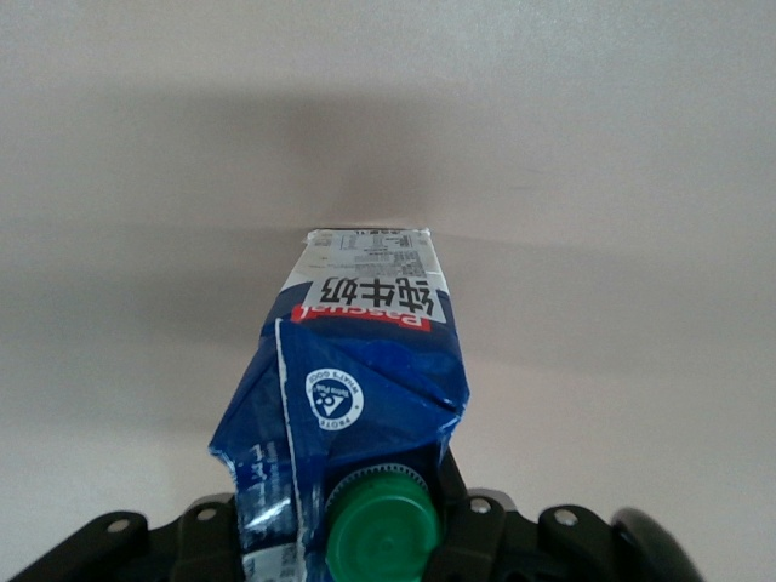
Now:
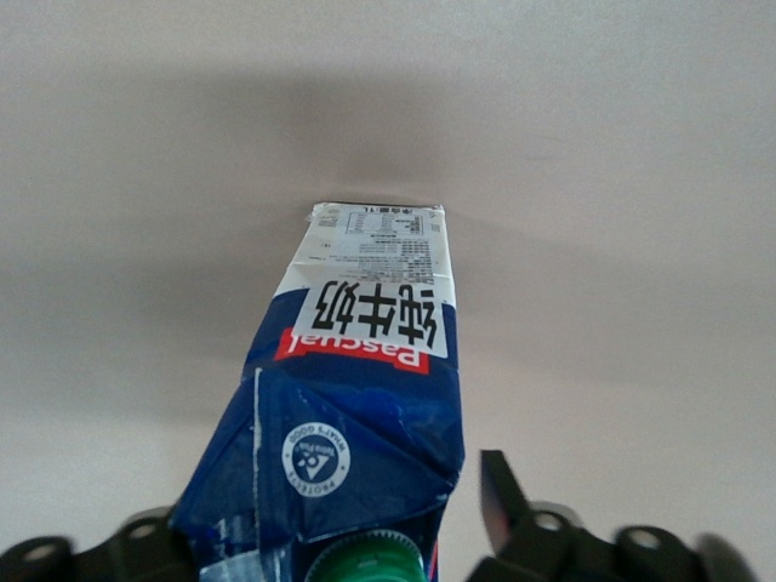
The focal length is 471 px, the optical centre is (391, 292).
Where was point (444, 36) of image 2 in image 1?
[428, 78]
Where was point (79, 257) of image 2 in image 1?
[87, 280]
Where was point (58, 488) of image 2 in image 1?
[60, 503]
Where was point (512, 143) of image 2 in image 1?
[493, 174]
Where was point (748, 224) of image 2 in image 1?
[714, 247]
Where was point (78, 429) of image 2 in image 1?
[81, 446]
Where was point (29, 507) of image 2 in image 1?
[31, 523]
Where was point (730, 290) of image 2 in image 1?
[701, 308]
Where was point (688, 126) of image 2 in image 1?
[654, 158]
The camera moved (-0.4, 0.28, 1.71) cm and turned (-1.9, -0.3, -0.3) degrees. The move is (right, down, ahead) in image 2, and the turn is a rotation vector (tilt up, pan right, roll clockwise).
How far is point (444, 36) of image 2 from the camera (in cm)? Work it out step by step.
Match in image 1: (428, 78)
Lens distortion: small
Corrected for the turn = (428, 78) rotated by (1.9, 0.3, 0.3) degrees = (432, 59)
Parallax in y = 59 - 36 = 23 px
Pixels from centre = 59 - 292 = -233 px
Depth = (focal length × move down - pixels from centre × move ahead) / parallax = (471 × 0.28 - (-233) × 1.71) / 23 = (131.88 - (-398.43)) / 23 = 530.31 / 23 = 23.1 cm
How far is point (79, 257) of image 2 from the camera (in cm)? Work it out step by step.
Match in image 1: (87, 280)
Lens distortion: small
Corrected for the turn = (87, 280) rotated by (1.9, 0.3, 0.3) degrees = (90, 263)
Parallax in x = 90 - 79 = 11 px
Pixels from centre = 90 - 391 = -301 px
Depth = (focal length × move right - pixels from centre × move ahead) / parallax = (471 × (-0.4) - (-301) × 1.71) / 11 = (-188.4 - (-514.71)) / 11 = 326.31 / 11 = 29.7 cm
